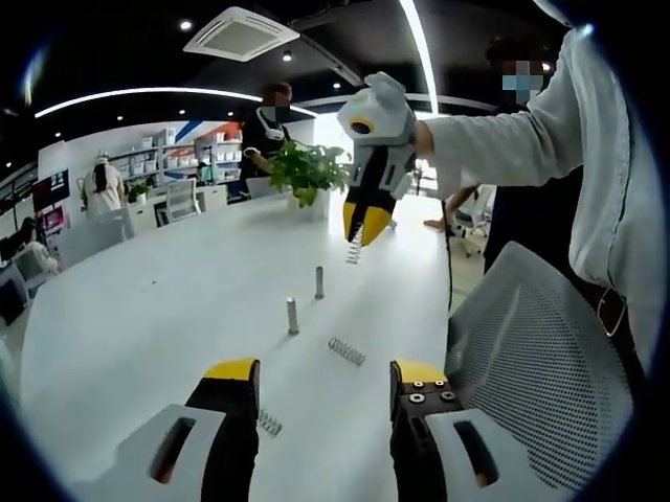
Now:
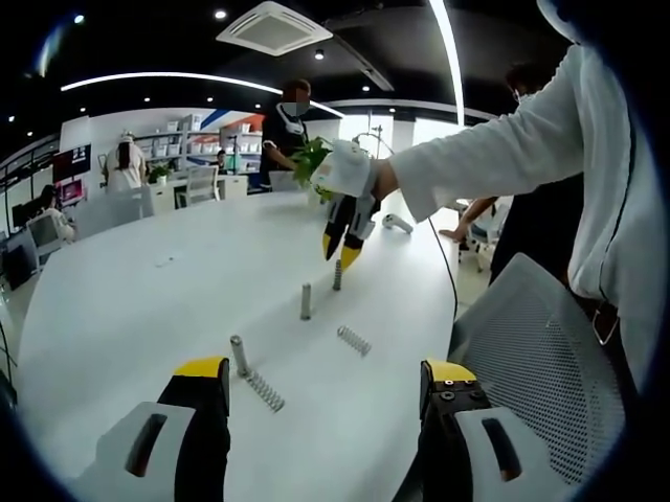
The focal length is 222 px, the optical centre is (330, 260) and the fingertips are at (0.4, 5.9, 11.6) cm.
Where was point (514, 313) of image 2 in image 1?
[511, 303]
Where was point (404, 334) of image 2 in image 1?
[399, 337]
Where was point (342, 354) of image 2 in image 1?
[335, 367]
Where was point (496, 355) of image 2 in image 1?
[497, 348]
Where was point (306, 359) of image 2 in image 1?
[298, 377]
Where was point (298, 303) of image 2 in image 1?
[286, 318]
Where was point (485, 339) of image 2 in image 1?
[483, 332]
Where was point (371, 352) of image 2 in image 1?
[364, 363]
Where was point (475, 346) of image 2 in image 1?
[474, 341]
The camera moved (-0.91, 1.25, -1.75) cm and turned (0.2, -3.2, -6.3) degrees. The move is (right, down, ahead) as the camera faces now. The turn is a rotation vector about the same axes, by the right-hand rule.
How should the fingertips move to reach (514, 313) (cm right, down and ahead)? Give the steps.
In image 1: (511, 303)
Lens distortion: too large to triangulate
Depth ≈ 21.4 cm
Right of the camera ≈ 24.5 cm
Down from the camera ≈ 7.0 cm
Offset = (right, down, depth) − fingertips = (24.5, 7.0, 21.4) − (0.4, 5.9, 11.6) = (24.1, 1.1, 9.8) cm
Would the fingertips close on that exact spot? no
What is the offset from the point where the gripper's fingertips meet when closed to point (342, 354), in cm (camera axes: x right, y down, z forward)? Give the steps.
In image 1: (335, 367)
Lens distortion: too large to triangulate
Depth ≈ 26.7 cm
Right of the camera ≈ 1.5 cm
Down from the camera ≈ 12.0 cm
Offset = (right, down, depth) − fingertips = (1.5, 12.0, 26.7) − (0.4, 5.9, 11.6) = (1.1, 6.1, 15.1) cm
Would the fingertips close on that exact spot? no
